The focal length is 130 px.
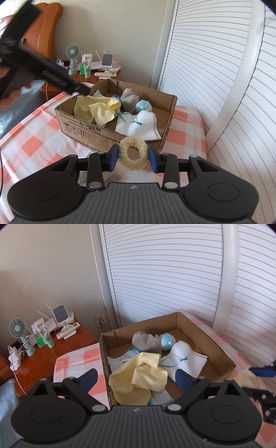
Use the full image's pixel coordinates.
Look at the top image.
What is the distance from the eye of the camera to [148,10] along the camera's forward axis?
70.7 cm

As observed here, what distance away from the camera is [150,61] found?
97.4 cm

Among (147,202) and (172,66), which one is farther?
(172,66)

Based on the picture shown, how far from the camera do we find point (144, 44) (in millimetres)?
886

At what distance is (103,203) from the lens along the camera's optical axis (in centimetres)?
4.7

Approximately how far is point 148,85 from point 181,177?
0.964m

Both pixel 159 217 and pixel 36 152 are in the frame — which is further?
pixel 36 152

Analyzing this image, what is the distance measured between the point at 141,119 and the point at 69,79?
21.4 centimetres

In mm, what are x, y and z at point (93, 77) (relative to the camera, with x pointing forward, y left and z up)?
(760, 263, 255)

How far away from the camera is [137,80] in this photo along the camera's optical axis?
3.536 feet

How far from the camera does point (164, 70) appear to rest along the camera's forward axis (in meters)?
0.945

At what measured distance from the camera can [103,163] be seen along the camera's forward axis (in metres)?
0.097

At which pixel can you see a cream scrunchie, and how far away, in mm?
[134, 155], 233 mm

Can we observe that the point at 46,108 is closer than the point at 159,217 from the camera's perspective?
No

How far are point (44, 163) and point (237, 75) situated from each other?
1.711 feet

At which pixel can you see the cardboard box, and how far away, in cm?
(96, 136), 24.6 cm

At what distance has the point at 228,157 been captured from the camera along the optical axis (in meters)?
0.272

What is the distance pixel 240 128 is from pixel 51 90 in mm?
856

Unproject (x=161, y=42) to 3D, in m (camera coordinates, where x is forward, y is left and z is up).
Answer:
(0.864, -0.206, 0.584)
